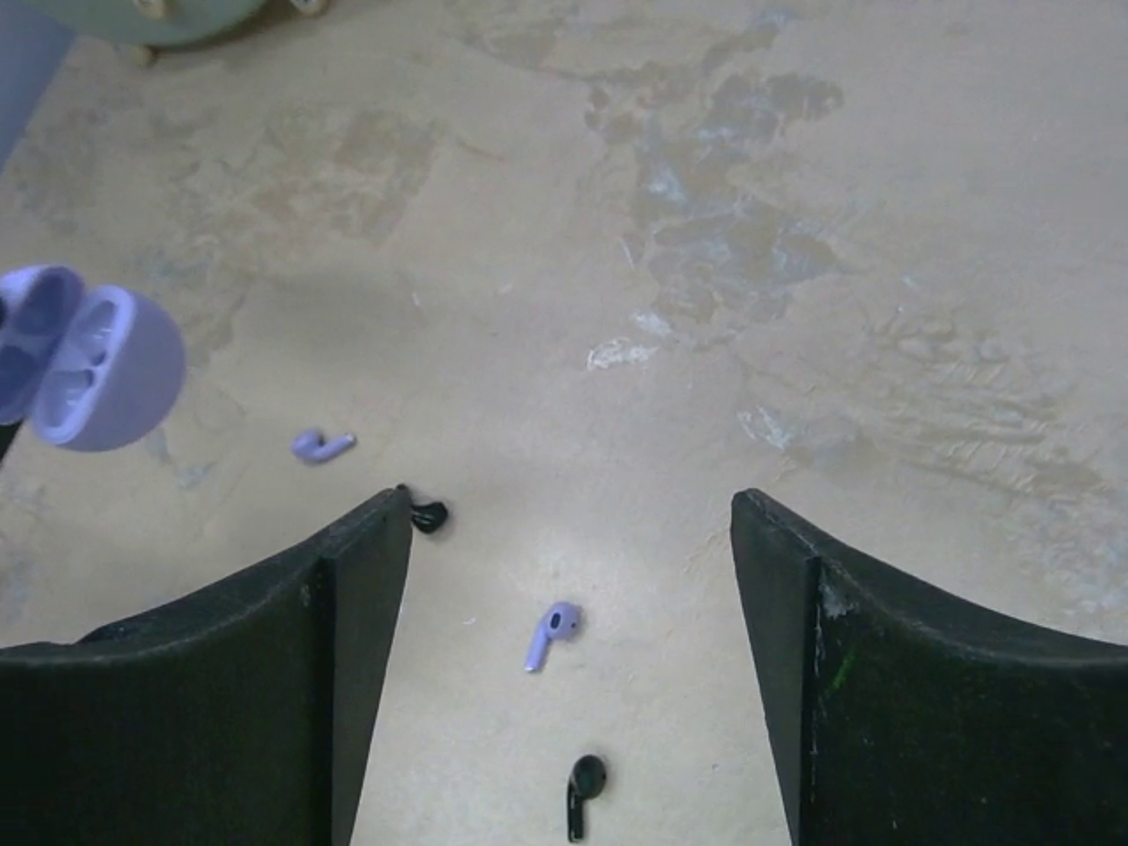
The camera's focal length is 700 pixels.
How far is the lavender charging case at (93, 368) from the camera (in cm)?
20.0
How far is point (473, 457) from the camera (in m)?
0.326
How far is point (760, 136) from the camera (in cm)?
32.4
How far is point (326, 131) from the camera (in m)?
0.423
